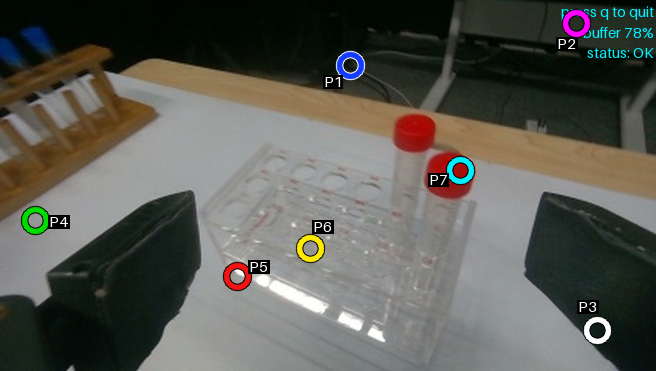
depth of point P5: 26.0 cm
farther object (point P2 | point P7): point P2
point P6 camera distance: 19.1 cm
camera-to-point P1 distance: 184.9 cm
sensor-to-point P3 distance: 7.0 cm
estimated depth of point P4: 31.6 cm
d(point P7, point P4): 37.7 cm
